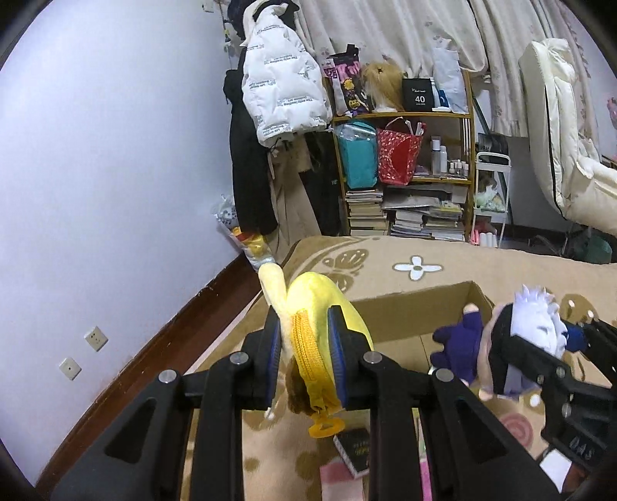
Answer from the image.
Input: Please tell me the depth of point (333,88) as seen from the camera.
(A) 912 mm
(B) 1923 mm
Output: (A) 912 mm
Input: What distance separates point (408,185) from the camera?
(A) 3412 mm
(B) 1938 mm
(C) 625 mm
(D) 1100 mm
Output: (D) 1100 mm
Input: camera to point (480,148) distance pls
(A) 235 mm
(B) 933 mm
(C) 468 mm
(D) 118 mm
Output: (B) 933 mm
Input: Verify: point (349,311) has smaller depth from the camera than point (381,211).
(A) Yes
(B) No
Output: (A) Yes
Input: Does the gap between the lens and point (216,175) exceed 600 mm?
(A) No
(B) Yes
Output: (B) Yes
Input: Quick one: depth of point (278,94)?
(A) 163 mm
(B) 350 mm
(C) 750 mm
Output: (C) 750 mm
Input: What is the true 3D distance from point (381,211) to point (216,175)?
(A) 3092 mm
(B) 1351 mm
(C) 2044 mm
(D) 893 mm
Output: (D) 893 mm
